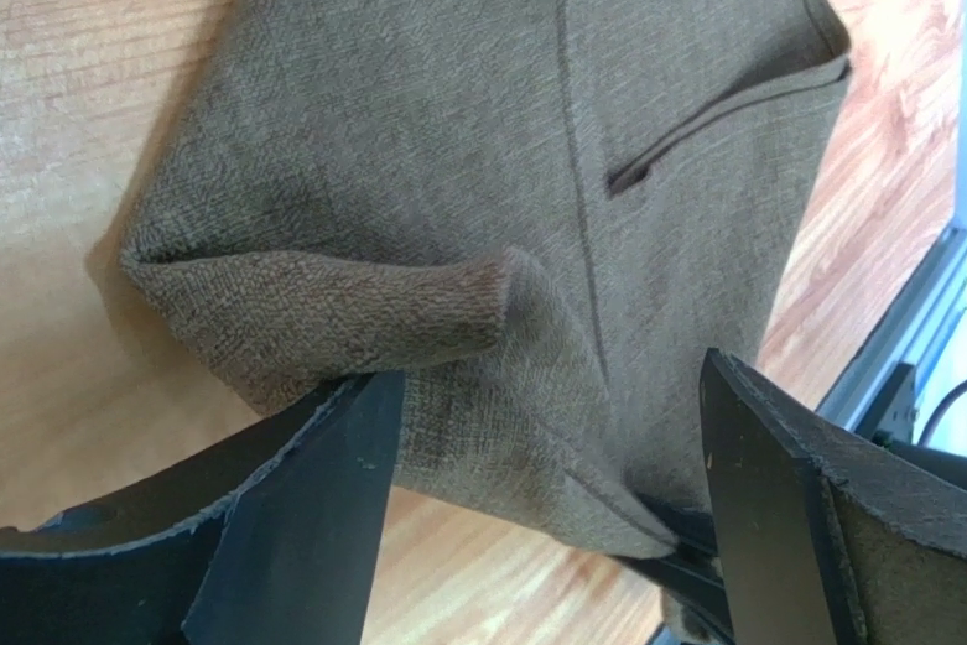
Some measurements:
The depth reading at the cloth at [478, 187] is 0.19 m.
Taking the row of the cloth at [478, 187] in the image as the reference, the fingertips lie below it.
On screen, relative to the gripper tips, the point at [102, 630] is lower.
